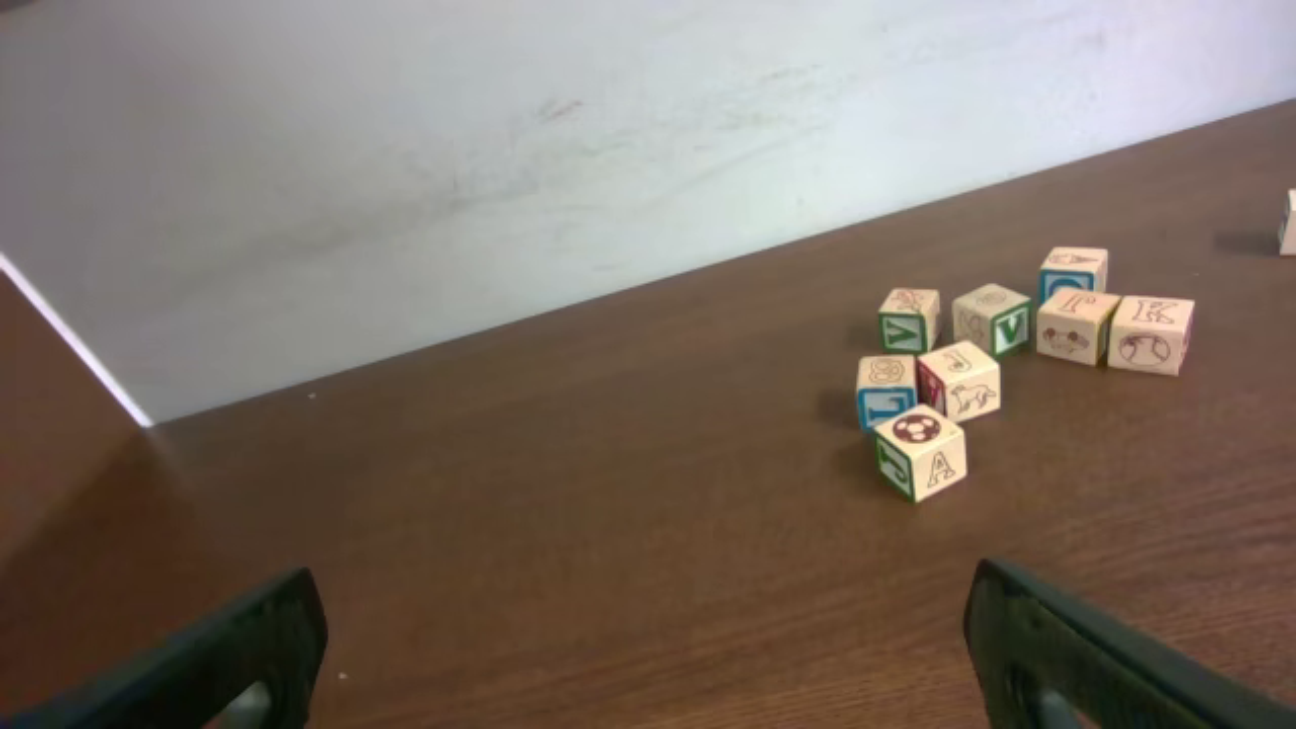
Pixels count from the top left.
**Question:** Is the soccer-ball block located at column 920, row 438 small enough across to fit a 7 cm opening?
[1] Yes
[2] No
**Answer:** 1

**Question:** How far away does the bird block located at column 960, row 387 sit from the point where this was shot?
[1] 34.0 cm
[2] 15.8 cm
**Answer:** 1

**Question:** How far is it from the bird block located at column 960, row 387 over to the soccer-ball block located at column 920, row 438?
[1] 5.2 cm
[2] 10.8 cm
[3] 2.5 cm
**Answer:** 1

